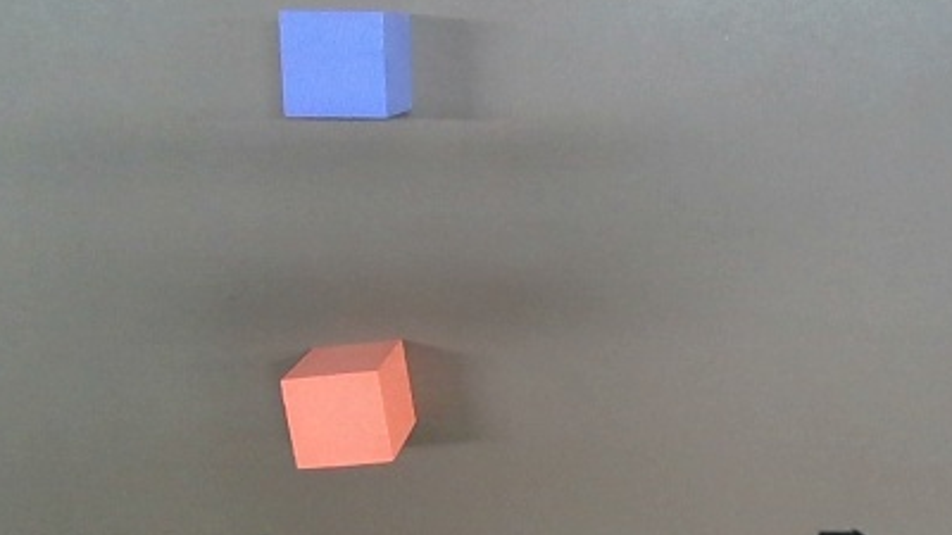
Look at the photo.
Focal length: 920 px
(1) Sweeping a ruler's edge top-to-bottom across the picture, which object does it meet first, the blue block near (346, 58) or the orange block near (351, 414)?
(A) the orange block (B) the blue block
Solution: B
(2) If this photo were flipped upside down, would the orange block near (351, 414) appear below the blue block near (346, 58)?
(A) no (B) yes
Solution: A
